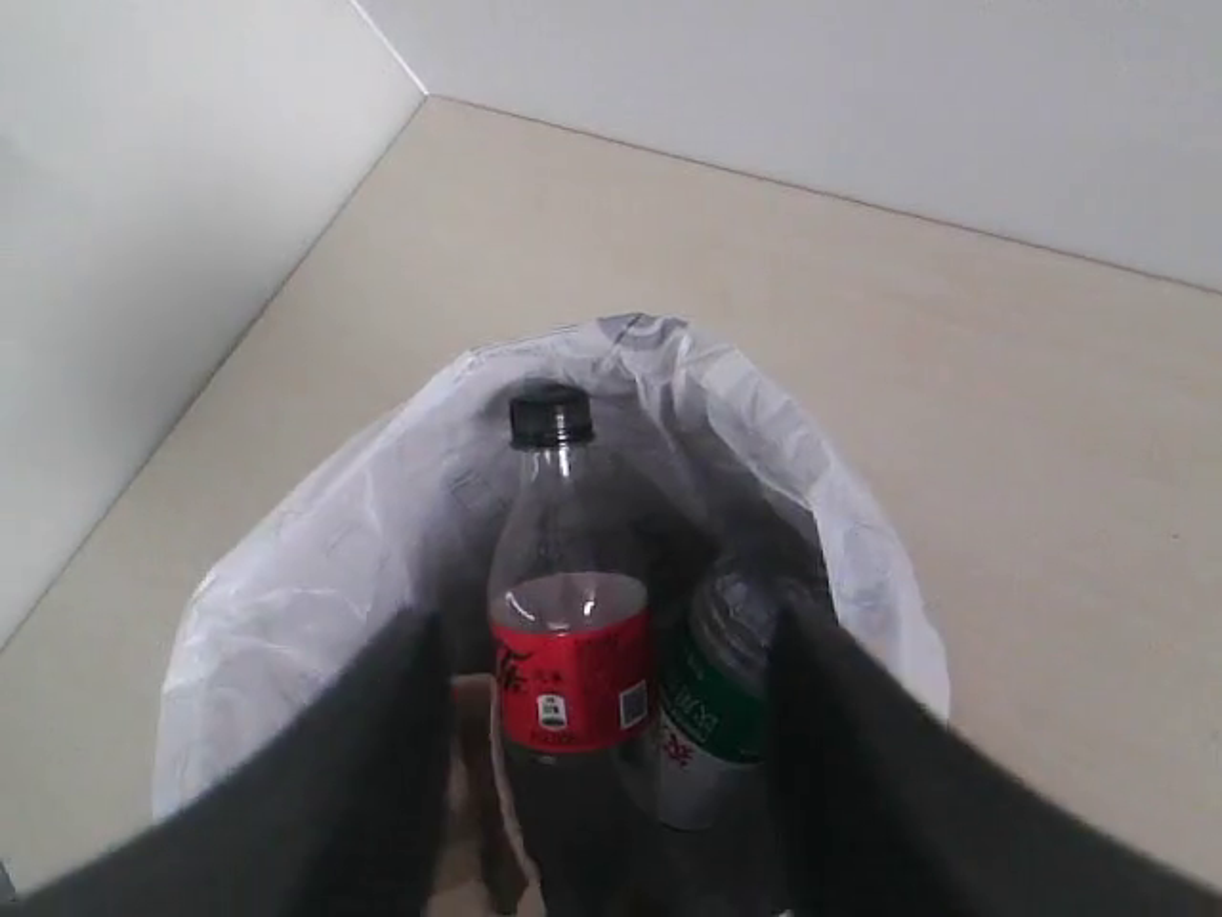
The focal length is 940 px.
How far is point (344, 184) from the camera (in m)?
0.843
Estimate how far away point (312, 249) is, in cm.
85.3
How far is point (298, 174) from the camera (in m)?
0.805
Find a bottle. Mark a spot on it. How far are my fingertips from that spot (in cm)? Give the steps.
Where the fingertips would meet: pixel (604, 670), depth ≈ 12.0 cm
Bottle: pixel (566, 583), depth ≈ 35.1 cm
Forward = object depth − fingertip depth = 35.1 − 12.0 = 23.1 cm
Right of the fingertips ≈ -1.5 cm
Down from the fingertips ≈ 2.9 cm
Straight-line distance = √(forward² + right² + down²) = √(23.1² + (-1.5)² + 2.9²) = 23.3 cm
